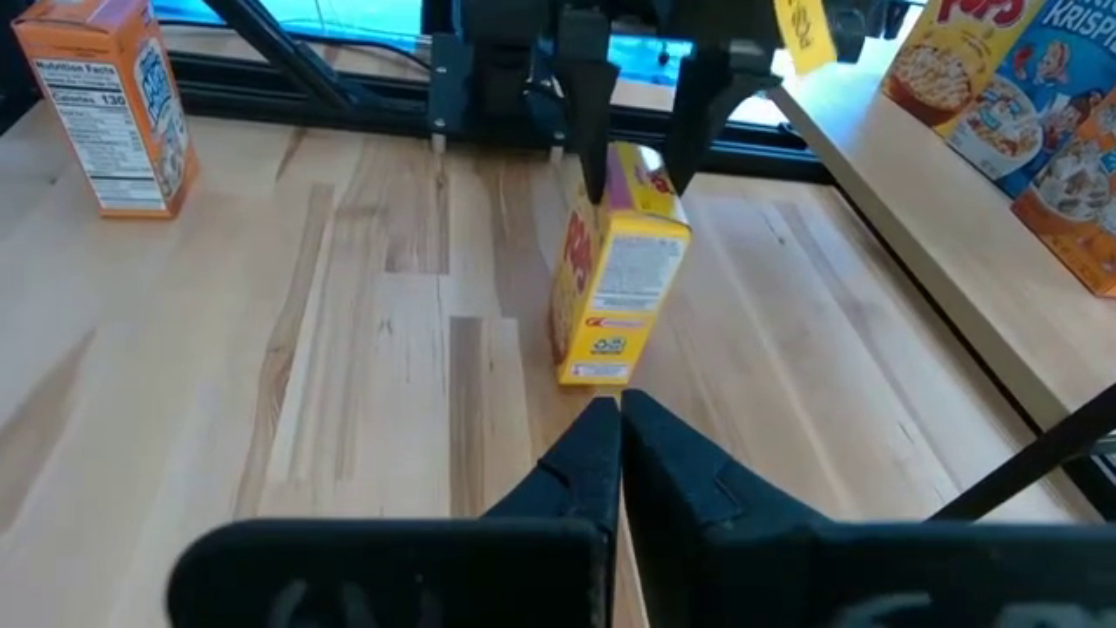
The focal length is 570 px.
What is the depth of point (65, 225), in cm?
35.9
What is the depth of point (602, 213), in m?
0.28
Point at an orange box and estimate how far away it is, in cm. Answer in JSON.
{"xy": [91, 40], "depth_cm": 29.7}
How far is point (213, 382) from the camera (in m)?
0.30
